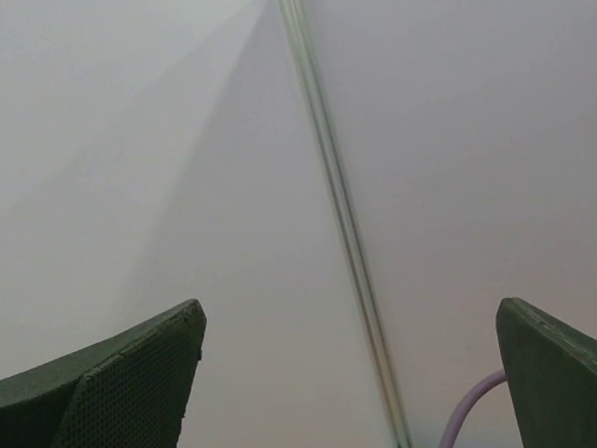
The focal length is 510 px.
### Which is further off, point <26, 316> or point <421, 194>?
point <421, 194>

### Range to point <155, 414> in meters?
0.115

### nearer the camera? point <20, 283> or point <484, 114>
point <20, 283>

